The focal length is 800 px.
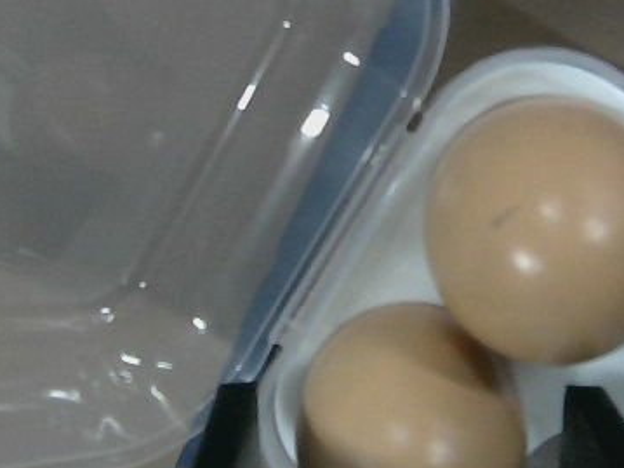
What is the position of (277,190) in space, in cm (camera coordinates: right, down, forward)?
(-0.8, -1.0, 18.1)

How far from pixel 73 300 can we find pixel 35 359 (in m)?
0.019

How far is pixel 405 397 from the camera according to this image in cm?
13.6

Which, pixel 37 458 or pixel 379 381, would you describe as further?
pixel 37 458

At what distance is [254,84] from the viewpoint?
0.575 feet

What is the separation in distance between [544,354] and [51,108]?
0.391 ft

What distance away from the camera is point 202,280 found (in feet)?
0.621

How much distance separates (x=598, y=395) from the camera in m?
0.144

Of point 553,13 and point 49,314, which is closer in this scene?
point 553,13

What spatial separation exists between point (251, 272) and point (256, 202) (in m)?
0.017

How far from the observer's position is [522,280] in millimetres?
124

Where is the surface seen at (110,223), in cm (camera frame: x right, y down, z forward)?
(-4.7, -0.3, 18.8)

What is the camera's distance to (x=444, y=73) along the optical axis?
171 mm

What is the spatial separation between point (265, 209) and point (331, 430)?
5.9 centimetres

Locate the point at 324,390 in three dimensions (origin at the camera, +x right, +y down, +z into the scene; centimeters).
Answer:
(0.2, 2.7, 14.4)

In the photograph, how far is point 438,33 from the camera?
0.168 m

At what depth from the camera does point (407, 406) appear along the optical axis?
13.5 cm

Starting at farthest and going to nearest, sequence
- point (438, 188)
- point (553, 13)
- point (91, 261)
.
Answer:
point (91, 261) → point (553, 13) → point (438, 188)

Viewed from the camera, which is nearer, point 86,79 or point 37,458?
point 86,79

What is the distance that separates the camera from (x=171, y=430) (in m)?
0.202

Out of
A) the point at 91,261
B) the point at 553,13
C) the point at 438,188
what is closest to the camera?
the point at 438,188

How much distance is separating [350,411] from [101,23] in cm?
10.0

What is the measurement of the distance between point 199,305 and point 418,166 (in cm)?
6.8
